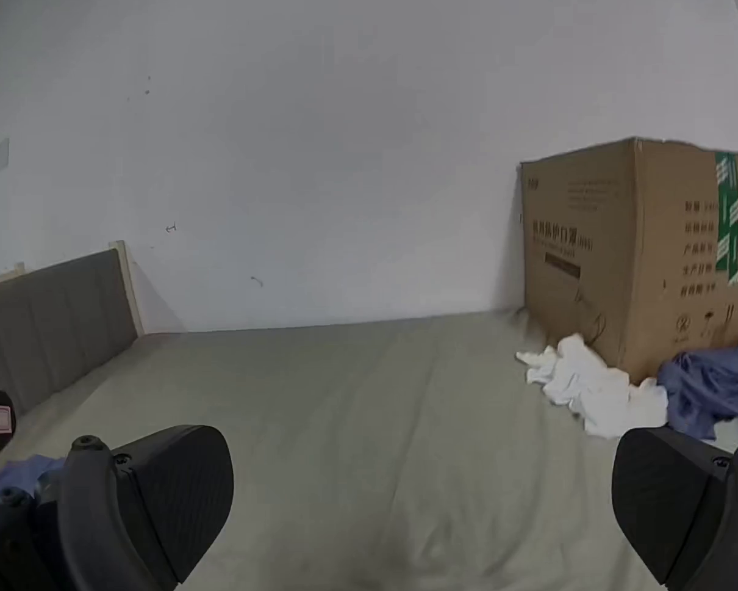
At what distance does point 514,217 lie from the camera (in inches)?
41.60

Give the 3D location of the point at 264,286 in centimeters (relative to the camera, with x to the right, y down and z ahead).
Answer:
(-36.9, -2.7, 119.6)

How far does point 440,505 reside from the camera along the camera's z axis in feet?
1.334

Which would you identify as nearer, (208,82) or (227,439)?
(227,439)

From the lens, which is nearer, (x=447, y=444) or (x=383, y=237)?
(x=447, y=444)

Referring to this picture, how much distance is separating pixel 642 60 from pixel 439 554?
5.259ft

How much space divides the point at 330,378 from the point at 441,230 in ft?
1.951

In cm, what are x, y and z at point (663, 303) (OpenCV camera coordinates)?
(53.8, 2.6, 48.2)

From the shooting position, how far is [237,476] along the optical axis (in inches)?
19.59

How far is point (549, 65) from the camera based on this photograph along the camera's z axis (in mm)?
891

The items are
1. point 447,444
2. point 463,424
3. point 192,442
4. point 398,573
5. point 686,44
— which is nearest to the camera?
point 192,442

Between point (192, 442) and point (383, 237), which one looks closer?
point (192, 442)

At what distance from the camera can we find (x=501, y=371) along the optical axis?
72.6cm

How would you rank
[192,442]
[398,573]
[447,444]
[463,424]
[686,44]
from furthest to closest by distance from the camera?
[686,44]
[463,424]
[447,444]
[398,573]
[192,442]

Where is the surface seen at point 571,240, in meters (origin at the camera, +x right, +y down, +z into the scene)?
(0.476, -0.127, 0.716)

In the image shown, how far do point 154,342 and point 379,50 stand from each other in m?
1.283

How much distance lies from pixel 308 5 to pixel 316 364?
1.162 m

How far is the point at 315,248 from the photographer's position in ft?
3.751

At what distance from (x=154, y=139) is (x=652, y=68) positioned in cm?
194.7

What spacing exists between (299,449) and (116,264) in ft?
3.676

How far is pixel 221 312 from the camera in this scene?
48.78 inches

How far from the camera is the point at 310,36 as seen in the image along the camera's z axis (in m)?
0.945

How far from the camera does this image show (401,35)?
92.0cm
